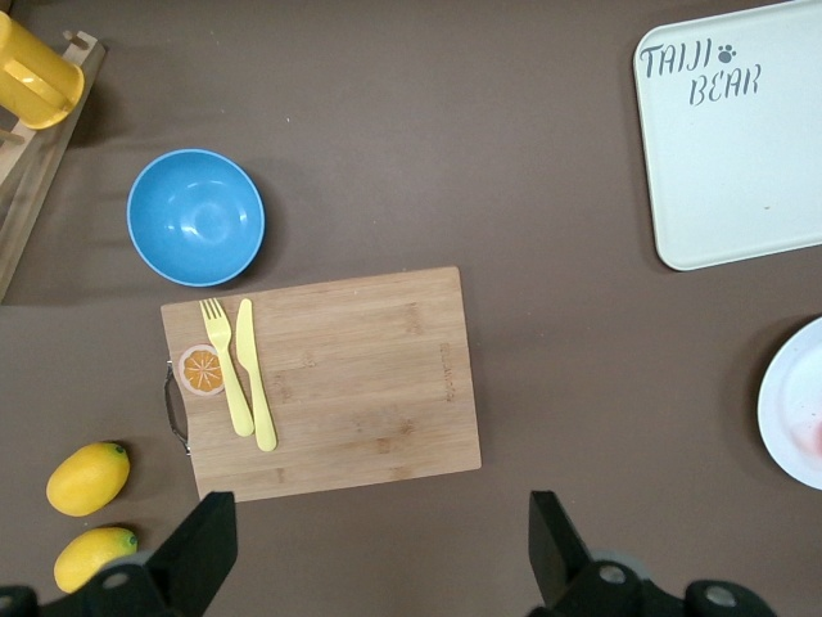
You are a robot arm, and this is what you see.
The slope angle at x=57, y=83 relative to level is 74 degrees.
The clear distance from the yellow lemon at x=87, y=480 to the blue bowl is 199 millimeters.
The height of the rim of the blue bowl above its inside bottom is 40 millimeters.
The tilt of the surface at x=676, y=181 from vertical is 89 degrees.
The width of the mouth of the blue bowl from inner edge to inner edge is 124 millimeters.
